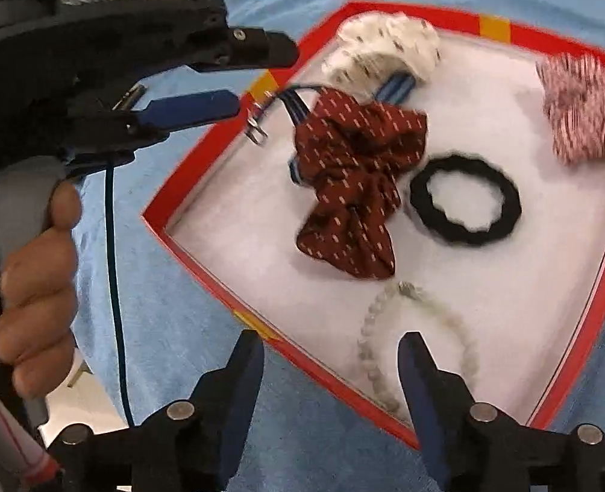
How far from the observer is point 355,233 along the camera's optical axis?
167 mm

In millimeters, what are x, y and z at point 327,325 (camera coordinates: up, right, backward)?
(-39, 12, -176)

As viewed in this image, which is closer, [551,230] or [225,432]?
[225,432]

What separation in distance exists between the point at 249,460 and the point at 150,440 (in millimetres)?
115

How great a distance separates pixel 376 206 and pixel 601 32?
0.875 ft

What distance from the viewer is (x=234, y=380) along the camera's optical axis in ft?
0.298

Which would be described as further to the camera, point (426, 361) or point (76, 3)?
point (426, 361)

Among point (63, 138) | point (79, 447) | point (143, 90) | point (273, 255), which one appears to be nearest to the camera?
point (79, 447)

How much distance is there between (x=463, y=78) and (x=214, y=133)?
0.182 m

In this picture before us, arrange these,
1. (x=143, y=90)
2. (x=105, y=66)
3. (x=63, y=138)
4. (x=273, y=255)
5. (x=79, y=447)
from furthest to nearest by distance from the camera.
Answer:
(x=143, y=90) > (x=273, y=255) > (x=63, y=138) > (x=105, y=66) > (x=79, y=447)

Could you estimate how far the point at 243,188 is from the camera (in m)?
0.245

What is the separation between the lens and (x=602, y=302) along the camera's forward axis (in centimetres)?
11.3

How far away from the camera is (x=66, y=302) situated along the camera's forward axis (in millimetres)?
101

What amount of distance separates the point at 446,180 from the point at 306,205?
8.1cm

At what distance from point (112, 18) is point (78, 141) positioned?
80 millimetres

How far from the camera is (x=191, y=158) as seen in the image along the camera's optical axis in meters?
0.253

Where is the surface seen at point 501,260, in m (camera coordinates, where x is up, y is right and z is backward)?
(-0.007, 0.092, -0.154)

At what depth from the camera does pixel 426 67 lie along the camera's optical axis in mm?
216

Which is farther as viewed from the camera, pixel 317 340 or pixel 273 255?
pixel 273 255

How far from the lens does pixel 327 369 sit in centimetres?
16.4

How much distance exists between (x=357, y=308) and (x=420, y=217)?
56 millimetres

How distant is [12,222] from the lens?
0.087 meters

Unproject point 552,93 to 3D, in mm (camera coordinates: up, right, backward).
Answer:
(87, 139, -160)
